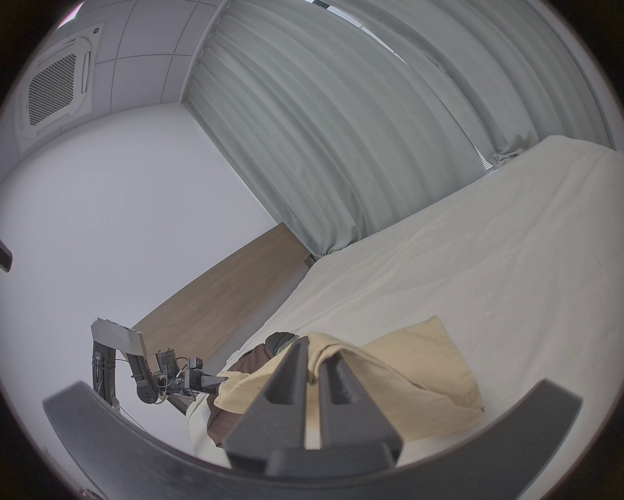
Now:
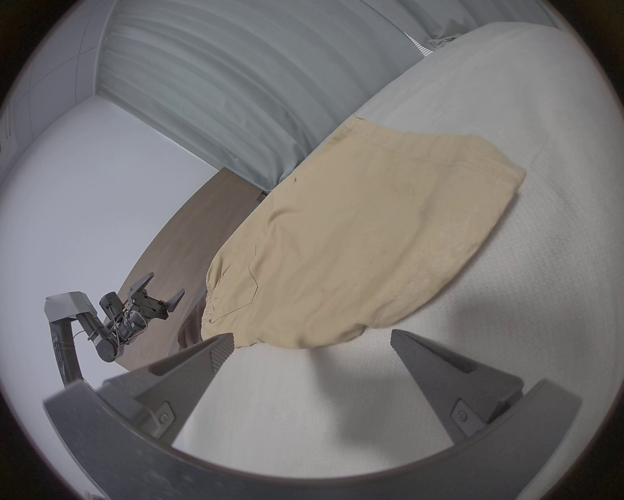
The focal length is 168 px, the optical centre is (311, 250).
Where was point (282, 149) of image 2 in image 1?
[341, 226]
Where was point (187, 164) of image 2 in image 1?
[250, 208]
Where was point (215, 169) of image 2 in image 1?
[275, 221]
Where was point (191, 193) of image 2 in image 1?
[249, 238]
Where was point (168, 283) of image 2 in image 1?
[206, 317]
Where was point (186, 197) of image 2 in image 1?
[243, 241]
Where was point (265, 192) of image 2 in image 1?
[313, 257]
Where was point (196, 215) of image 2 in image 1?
[249, 262]
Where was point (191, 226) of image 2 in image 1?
[242, 271]
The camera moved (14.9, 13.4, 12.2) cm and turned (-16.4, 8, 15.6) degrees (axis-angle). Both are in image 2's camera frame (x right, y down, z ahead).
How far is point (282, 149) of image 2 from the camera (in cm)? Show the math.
Match in image 1: (341, 226)
Lens distortion: too large to triangulate
Estimated depth ~ 106.0 cm
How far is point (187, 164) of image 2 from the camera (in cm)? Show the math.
Match in image 1: (250, 208)
Lens distortion: too large to triangulate
Estimated depth ~ 107.4 cm
